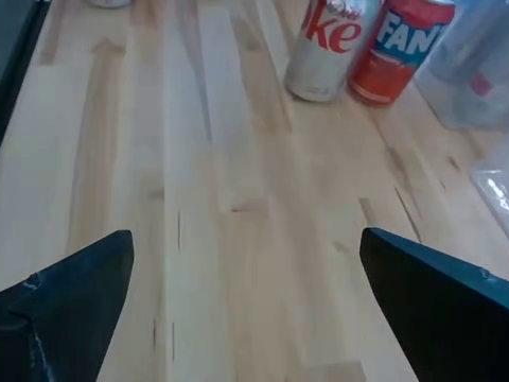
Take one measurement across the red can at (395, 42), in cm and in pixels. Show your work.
Real span ≈ 5.7 cm
Edges: (377, 30), (423, 61)
Apparent span = √((423 - 377)² + (61 - 30)²) = 55 px
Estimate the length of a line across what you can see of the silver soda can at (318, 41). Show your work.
Real span ≈ 5.7 cm
Edges: (299, 35), (354, 53)
Apparent span = √((354 - 299)² + (53 - 35)²) = 58 px
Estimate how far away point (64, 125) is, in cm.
32.2
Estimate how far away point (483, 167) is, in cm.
37.2
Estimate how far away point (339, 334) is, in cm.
24.7
